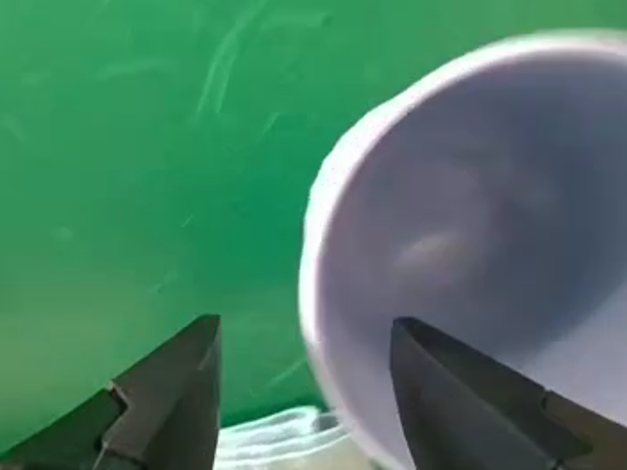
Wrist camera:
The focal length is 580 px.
Question: camera to the spot at (501, 333) distance pls
A rough figure will do. Answer in a sentence.
Answer: The photo places the spot at (501, 333) at a depth of 16 cm.

Question: Tell which is farther away: the spot at (467, 318) or the spot at (225, 308). Answer in a sentence.
Answer: Of the spot at (467, 318) and the spot at (225, 308), the more remote from the camera is the spot at (225, 308).

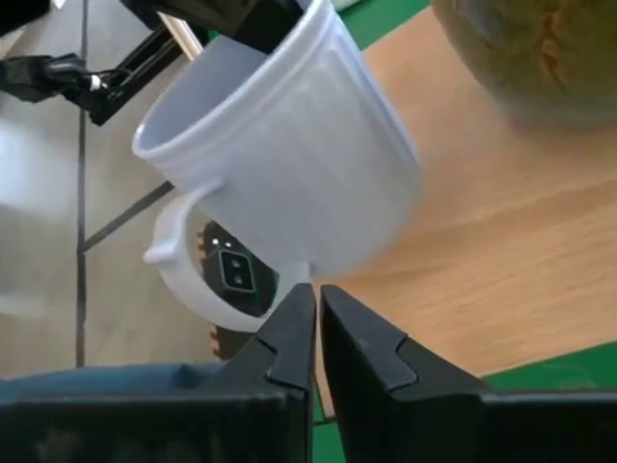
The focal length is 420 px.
Question: camera to the spot at (58, 73) distance pls
A rough figure will do. Answer in a sentence.
Answer: The photo places the spot at (58, 73) at a depth of 62 cm.

Question: Tell which is farther away: the spot at (79, 75) or the spot at (584, 167). Answer in a sentence.
Answer: Of the spot at (79, 75) and the spot at (584, 167), the more remote from the camera is the spot at (79, 75).

